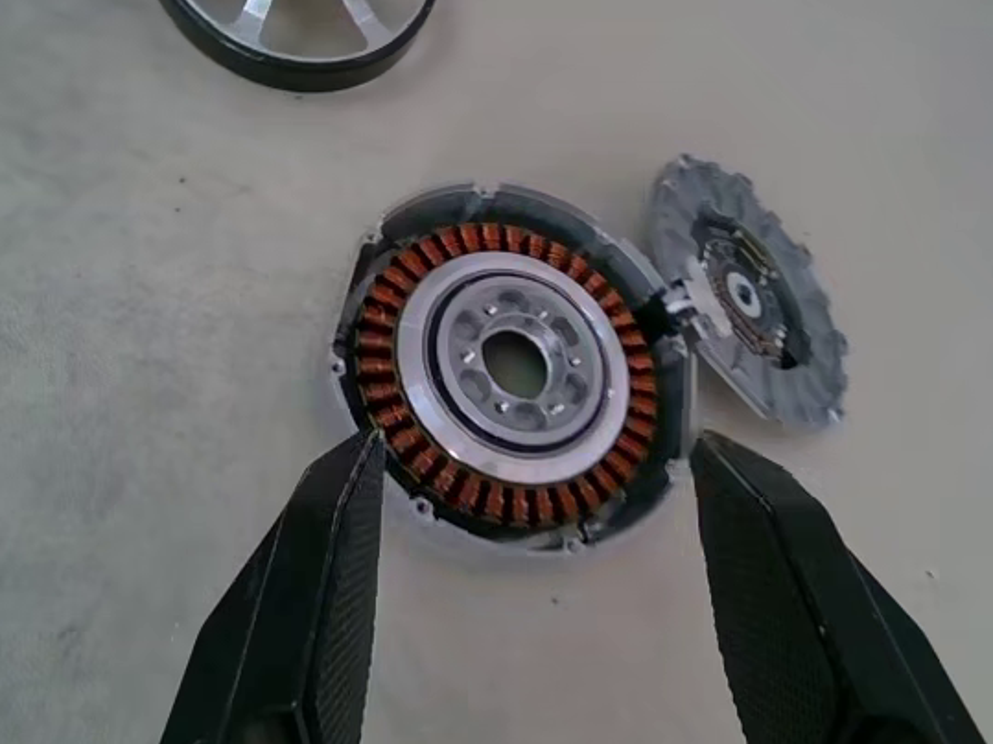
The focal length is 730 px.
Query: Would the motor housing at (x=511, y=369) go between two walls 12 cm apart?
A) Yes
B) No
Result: A)
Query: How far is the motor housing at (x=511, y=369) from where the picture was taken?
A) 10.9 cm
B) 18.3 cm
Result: B)
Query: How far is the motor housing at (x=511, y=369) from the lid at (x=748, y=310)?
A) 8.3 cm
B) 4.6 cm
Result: A)
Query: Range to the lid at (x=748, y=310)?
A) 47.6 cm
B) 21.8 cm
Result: B)
